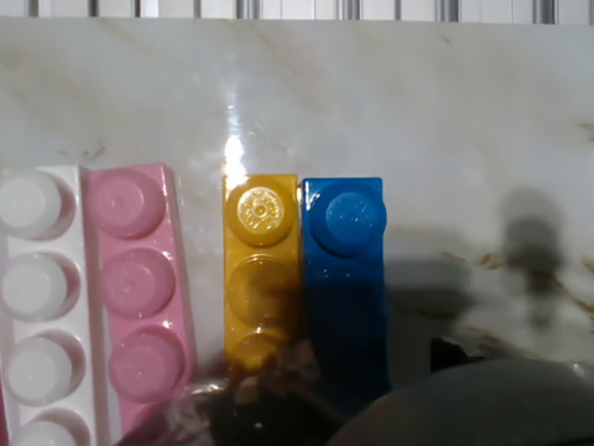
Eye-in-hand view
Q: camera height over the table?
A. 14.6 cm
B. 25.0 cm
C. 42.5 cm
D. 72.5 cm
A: B. 25.0 cm
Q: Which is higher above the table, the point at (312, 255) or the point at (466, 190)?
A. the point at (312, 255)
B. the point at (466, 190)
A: A. the point at (312, 255)
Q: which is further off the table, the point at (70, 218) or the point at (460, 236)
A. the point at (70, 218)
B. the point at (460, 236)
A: A. the point at (70, 218)
